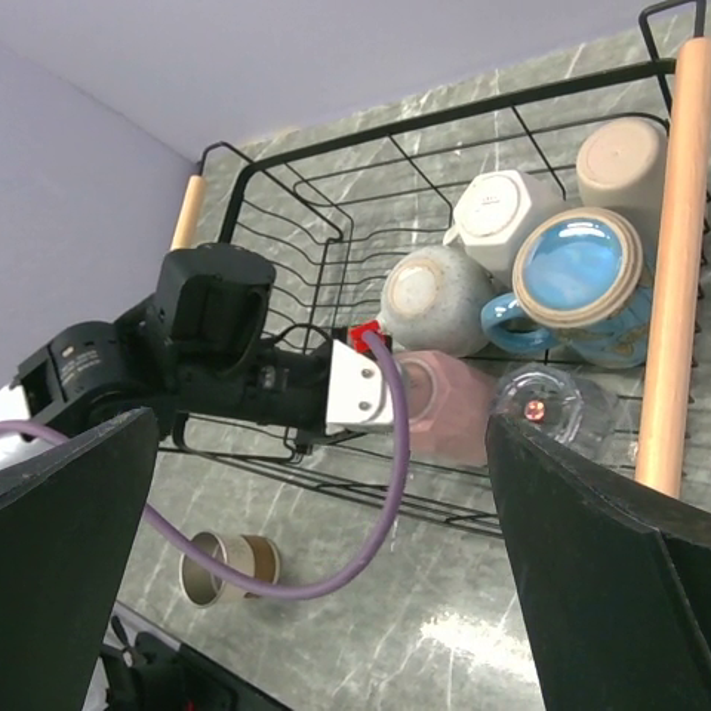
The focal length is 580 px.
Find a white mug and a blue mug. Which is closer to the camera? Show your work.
White mug: at (502, 203), depth ~ 42.1 cm
Blue mug: at (582, 273), depth ~ 36.6 cm
Comparison: 36.6 < 42.1
Closer to the camera: blue mug
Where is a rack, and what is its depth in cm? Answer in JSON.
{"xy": [335, 208], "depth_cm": 74.3}
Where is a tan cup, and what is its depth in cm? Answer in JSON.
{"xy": [254, 556], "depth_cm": 62.4}
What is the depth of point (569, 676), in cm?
9.5
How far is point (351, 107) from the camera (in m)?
0.772
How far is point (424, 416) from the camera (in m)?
0.398
